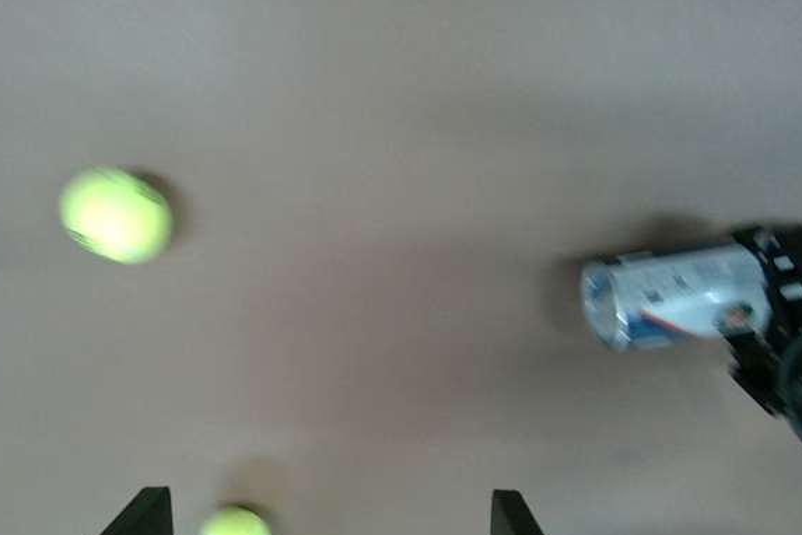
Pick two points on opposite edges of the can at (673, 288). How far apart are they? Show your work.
Actual size: about 6.8 cm
Opposite edges: (668, 254), (681, 340)
Size in the image = sqrt((681 - 668)^2 + (340 - 254)^2) = 87 px
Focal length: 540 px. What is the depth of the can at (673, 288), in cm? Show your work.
Depth = focal length * actual size / size in the image = 540 * 6.8 / 87 = 42.2 cm
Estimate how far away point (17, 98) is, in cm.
41.2
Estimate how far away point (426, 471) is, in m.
0.572
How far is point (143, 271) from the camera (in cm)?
47.2
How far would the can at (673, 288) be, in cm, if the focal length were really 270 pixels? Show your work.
Depth = focal length * actual size / size in the image = 270 * 6.8 / 87 = 21.1 cm
